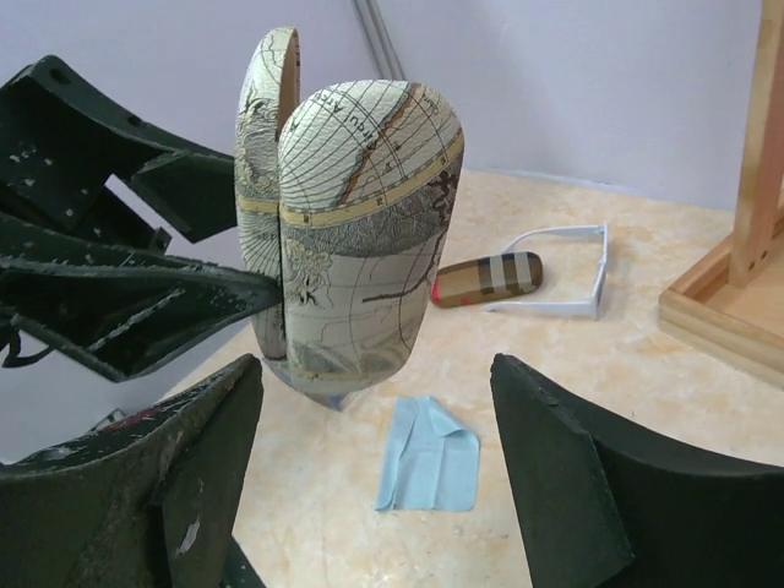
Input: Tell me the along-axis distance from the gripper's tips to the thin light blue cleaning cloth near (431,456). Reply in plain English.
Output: Looking down the gripper's axis, the fingertips are behind the thin light blue cleaning cloth by 12.1 cm.
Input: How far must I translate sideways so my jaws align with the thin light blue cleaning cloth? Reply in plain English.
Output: Relative to the jaws, the side-to-side position of the thin light blue cleaning cloth is 4.7 cm right.
